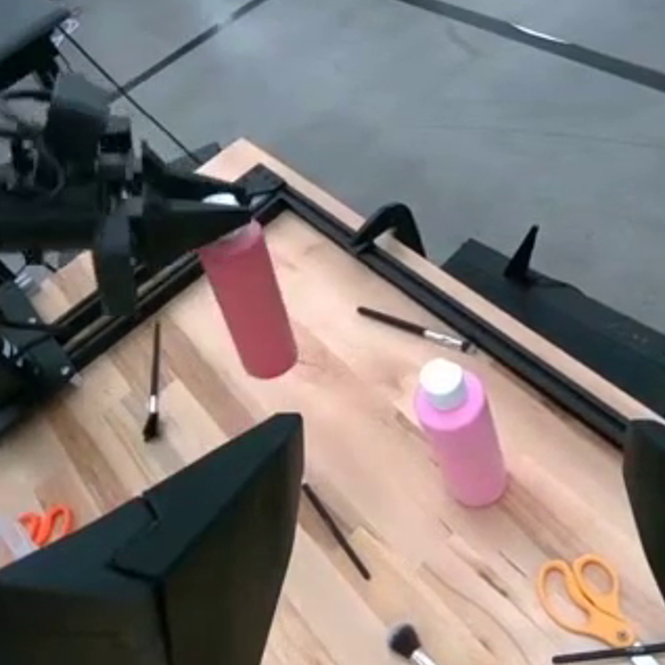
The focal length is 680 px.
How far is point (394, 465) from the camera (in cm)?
59.3
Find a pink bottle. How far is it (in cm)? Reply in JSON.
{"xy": [450, 394], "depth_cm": 43.6}
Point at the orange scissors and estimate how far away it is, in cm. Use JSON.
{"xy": [603, 626], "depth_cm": 47.6}
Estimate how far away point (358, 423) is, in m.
0.628
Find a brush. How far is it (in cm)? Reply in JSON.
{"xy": [404, 640], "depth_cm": 49.7}
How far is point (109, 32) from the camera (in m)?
3.328
